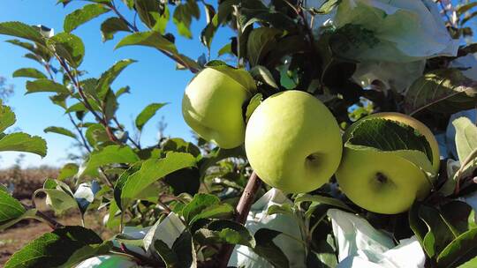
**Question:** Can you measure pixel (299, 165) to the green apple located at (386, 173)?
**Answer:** Approximately 7.2 centimeters.

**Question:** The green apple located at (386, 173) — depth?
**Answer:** Estimated at 39.3 centimeters.

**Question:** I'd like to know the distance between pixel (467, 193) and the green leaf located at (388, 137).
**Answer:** Straight line: 8.6 centimeters.

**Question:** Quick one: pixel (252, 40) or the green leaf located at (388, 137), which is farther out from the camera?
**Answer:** Looks like pixel (252, 40).

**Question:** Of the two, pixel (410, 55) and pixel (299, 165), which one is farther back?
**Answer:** The more distant is pixel (410, 55).

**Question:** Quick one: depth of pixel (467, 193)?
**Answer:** The camera is 39.6 centimeters from pixel (467, 193).

